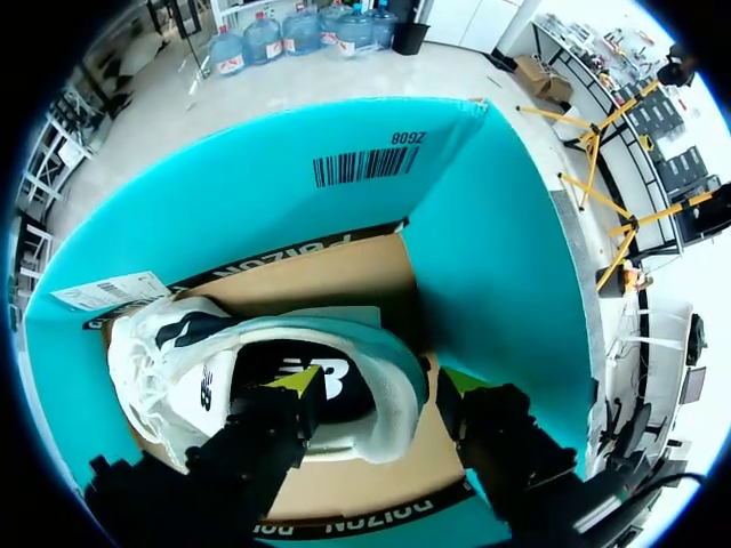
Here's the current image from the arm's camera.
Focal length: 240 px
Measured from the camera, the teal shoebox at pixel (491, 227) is 9.1 cm away.
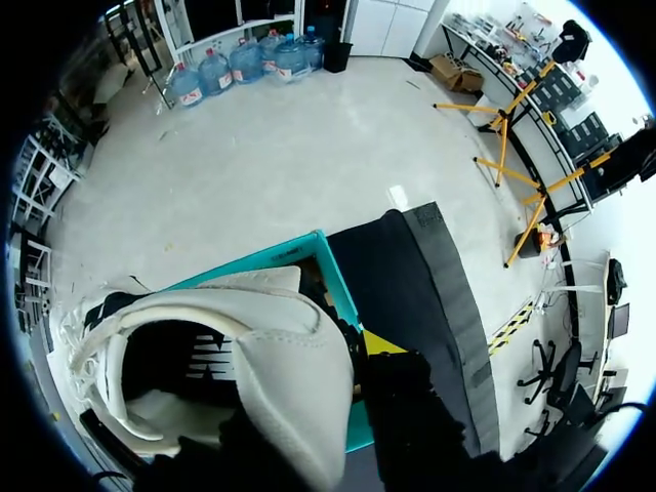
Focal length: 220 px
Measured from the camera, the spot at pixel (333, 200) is 125.7 cm away.
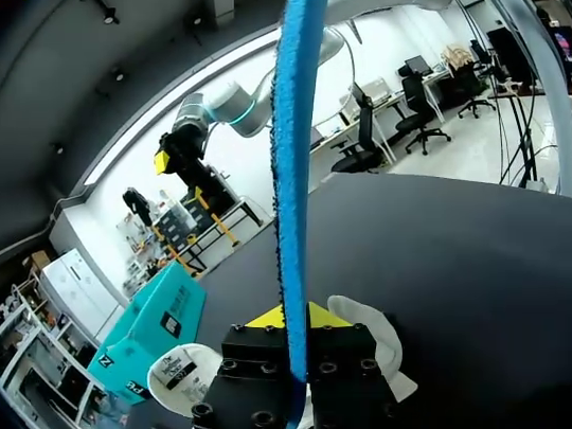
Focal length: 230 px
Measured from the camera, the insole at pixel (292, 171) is 5.2 cm away.
